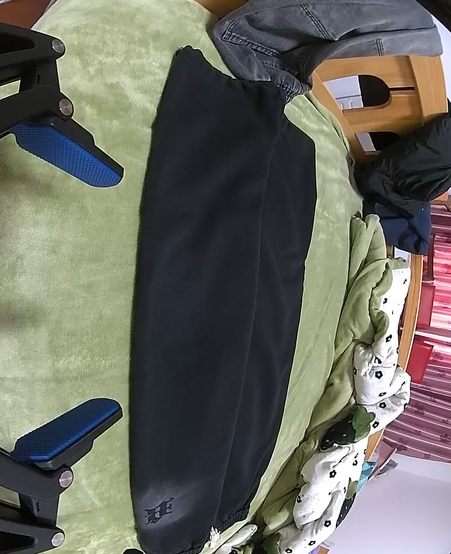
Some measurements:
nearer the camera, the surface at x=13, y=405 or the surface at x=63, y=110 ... surface at x=63, y=110
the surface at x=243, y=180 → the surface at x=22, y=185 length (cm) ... 26.1
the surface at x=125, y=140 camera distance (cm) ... 21.7
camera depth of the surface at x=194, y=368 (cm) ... 29.4
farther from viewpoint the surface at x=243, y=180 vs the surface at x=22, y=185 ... surface at x=243, y=180
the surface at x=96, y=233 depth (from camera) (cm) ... 20.9
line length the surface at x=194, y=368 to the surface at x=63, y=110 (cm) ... 28.9
